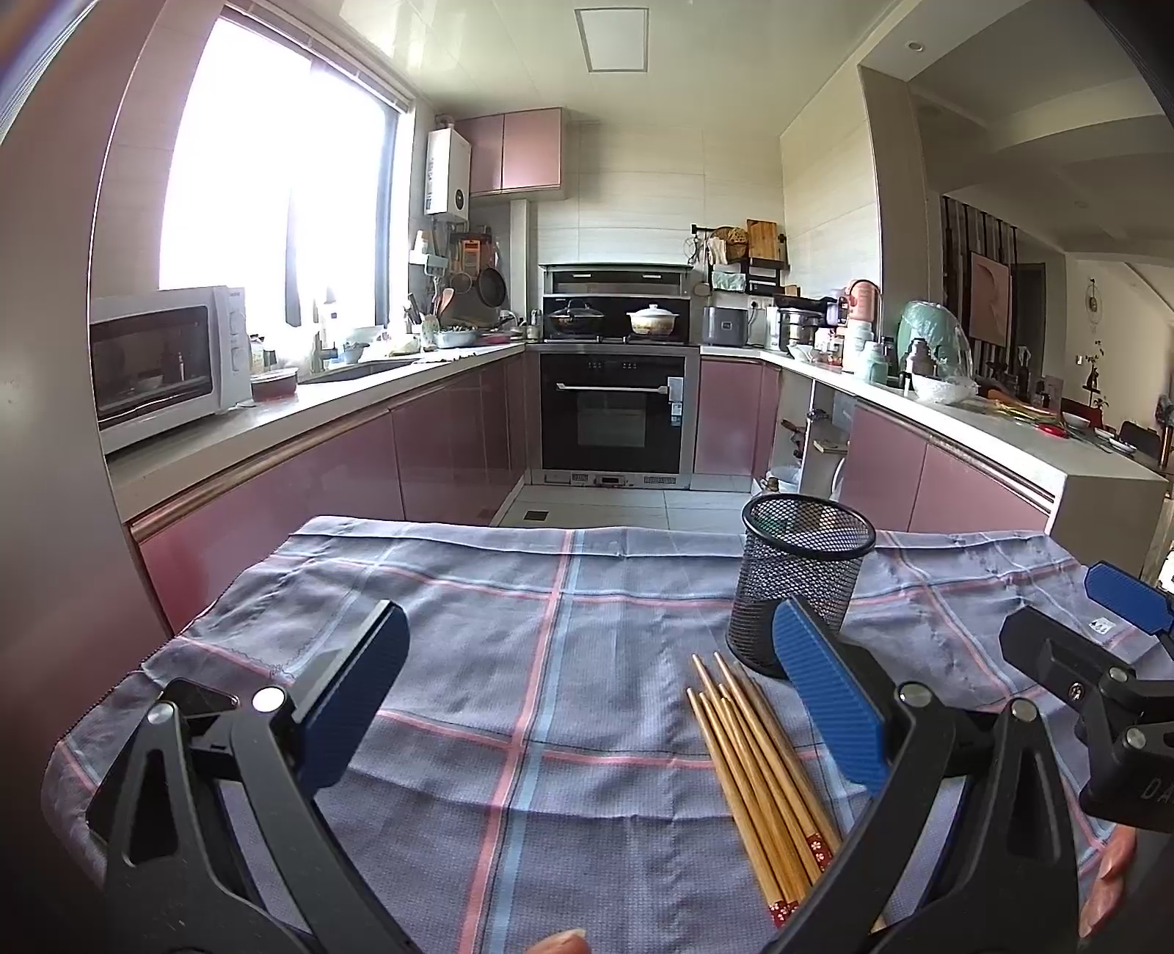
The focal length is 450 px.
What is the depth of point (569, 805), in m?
0.176
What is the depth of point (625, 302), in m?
2.579
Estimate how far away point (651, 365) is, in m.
2.319
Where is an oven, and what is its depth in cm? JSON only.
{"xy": [617, 405], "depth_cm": 242.3}
